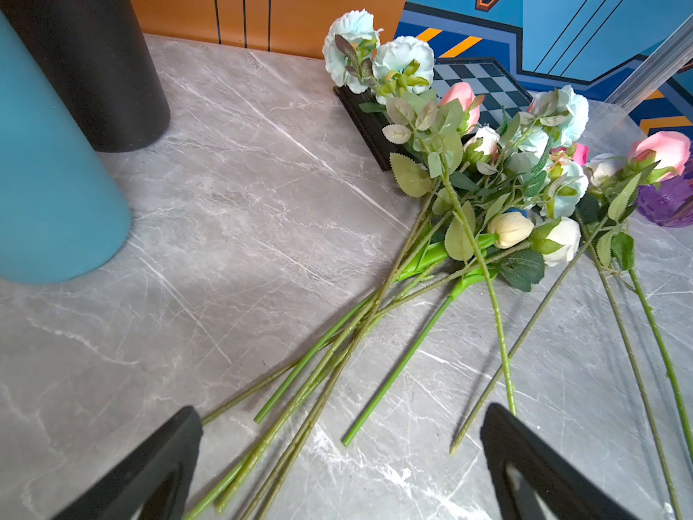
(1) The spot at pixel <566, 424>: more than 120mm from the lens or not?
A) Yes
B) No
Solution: A
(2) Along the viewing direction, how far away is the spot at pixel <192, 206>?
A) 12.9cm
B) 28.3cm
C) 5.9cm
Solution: B
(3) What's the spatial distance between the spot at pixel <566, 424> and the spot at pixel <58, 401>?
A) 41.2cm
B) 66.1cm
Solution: A
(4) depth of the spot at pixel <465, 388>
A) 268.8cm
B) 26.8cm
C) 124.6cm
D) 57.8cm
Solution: B
